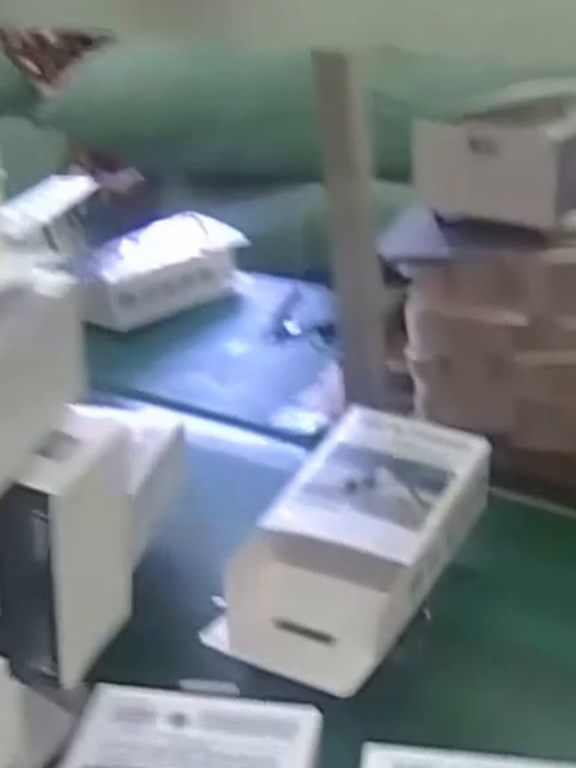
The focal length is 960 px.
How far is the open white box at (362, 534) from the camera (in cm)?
77.6
